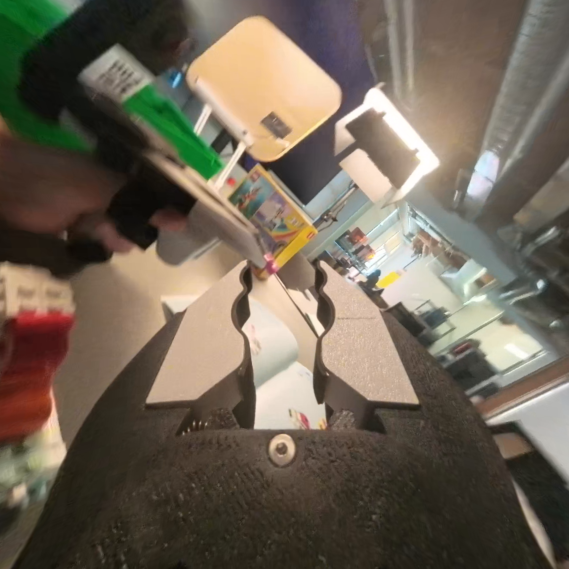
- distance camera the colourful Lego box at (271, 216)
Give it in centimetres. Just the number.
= 46.0
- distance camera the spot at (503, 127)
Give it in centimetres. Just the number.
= 232.4
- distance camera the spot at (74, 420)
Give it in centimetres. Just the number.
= 12.8
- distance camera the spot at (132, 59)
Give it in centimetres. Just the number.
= 15.2
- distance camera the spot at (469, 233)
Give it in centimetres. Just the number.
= 428.0
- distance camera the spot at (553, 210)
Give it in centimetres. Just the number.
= 267.1
